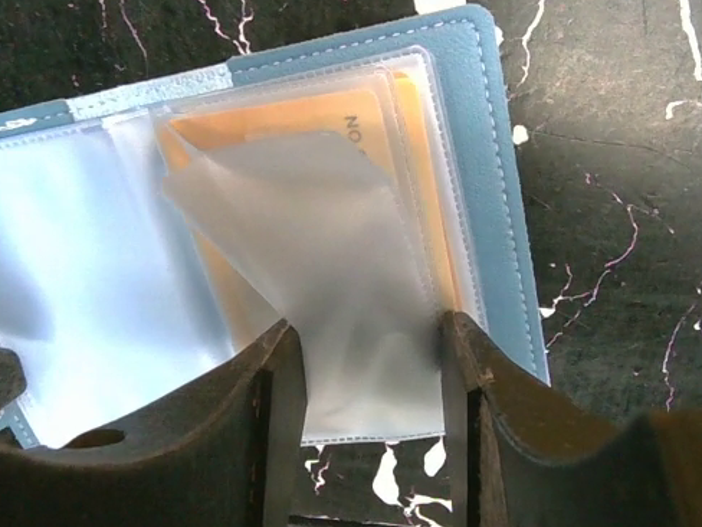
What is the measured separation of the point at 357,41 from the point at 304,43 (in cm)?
1.2

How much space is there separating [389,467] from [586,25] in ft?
0.479

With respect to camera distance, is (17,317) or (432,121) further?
(17,317)

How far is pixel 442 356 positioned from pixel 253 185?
2.41 inches

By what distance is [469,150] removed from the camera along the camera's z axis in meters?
0.142

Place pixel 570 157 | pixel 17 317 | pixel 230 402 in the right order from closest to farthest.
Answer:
1. pixel 230 402
2. pixel 570 157
3. pixel 17 317

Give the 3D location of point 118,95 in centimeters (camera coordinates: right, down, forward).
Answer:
(-5.4, -3.9, 14.9)

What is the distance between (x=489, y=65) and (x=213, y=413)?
96 mm

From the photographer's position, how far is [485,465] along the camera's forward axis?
7.9 centimetres

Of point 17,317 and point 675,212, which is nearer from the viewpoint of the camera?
point 675,212

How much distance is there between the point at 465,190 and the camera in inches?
5.76

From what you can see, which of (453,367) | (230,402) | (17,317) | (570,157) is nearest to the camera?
(230,402)

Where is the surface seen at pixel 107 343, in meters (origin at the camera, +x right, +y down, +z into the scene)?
(-0.065, 0.021, 0.174)

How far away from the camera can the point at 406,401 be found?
170 mm

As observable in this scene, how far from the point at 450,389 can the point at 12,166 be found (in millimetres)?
117

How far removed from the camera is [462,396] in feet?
0.345

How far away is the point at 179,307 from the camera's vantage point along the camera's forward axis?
167mm

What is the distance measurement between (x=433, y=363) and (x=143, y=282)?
3.06 inches

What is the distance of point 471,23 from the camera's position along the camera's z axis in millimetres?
133

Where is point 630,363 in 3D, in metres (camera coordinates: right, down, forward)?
(0.081, 0.029, 0.174)

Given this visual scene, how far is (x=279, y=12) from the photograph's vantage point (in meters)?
0.138

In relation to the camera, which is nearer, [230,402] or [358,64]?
[230,402]

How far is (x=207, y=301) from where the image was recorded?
16.5cm
